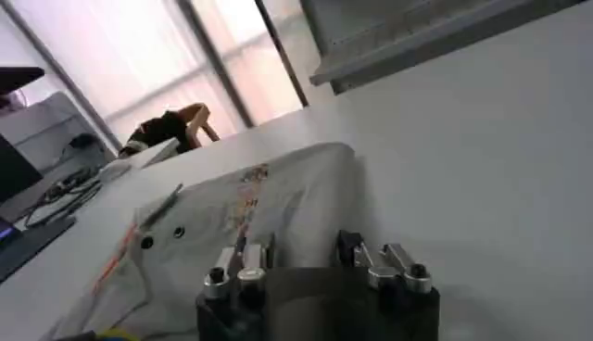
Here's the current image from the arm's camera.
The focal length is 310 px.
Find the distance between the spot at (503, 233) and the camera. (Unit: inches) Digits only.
7.1
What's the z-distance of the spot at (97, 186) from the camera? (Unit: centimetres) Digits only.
88.3
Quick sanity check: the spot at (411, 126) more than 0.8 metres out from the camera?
No.
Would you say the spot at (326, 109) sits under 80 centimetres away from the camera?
Yes.
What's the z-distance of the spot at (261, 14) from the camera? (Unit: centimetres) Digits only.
93.0
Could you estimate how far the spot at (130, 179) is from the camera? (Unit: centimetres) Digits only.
77.8
